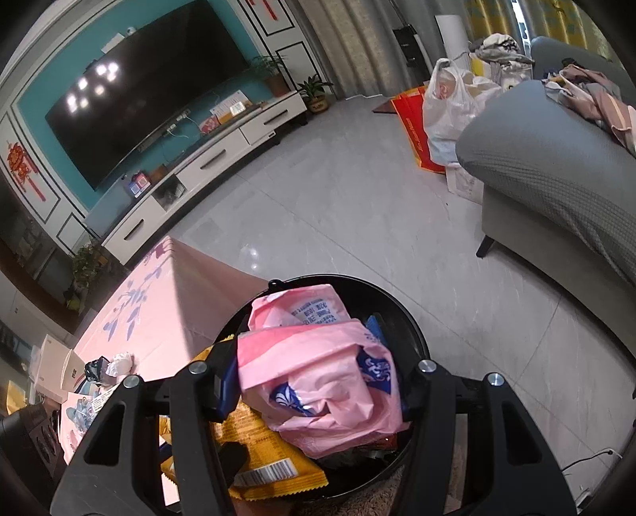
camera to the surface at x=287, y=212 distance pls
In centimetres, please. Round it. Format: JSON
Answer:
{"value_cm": 115}
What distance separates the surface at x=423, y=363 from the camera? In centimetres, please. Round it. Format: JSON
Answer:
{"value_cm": 7}
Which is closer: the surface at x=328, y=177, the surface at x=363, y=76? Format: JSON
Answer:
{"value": "surface at x=328, y=177"}
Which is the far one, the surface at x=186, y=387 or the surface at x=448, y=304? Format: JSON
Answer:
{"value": "surface at x=448, y=304"}
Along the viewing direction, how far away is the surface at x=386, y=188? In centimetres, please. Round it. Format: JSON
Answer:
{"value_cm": 98}
